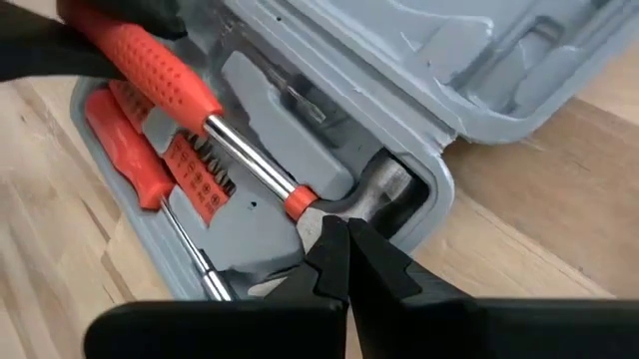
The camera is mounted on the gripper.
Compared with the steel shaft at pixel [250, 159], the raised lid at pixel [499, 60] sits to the right in the photo.
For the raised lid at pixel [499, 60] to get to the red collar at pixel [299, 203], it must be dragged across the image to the left.
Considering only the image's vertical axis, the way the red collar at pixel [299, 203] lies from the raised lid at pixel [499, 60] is down.
